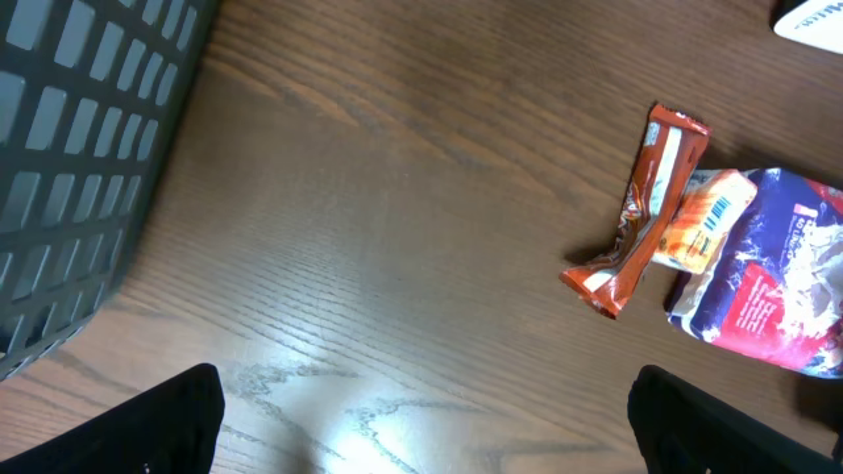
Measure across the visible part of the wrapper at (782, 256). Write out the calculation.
Physical size ≈ 13.2 cm
Edge pixels: (750, 356), (808, 180)
Size in pixels = √((808 - 750)² + (356 - 180)²) = 185 px
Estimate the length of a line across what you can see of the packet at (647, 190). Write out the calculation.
Physical size ≈ 16.9 cm
Edge pixels: (586, 302), (688, 117)
Size in pixels = √((688 - 586)² + (302 - 117)²) = 211 px
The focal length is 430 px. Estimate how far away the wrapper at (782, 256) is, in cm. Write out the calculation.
Depth = focal length × physical size / size in pixels = 430 × 13.2 / 185 = 30.7 cm
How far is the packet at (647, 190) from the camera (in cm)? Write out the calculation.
Depth = focal length × physical size / size in pixels = 430 × 16.9 / 211 = 34.4 cm
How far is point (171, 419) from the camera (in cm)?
7.7
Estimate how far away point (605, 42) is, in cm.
33.4
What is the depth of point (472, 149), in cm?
33.5
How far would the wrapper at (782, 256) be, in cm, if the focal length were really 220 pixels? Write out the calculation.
Depth = focal length × physical size / size in pixels = 220 × 13.2 / 185 = 15.7 cm
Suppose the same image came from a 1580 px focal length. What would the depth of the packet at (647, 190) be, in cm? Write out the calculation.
Depth = focal length × physical size / size in pixels = 1580 × 16.9 / 211 = 126.5 cm
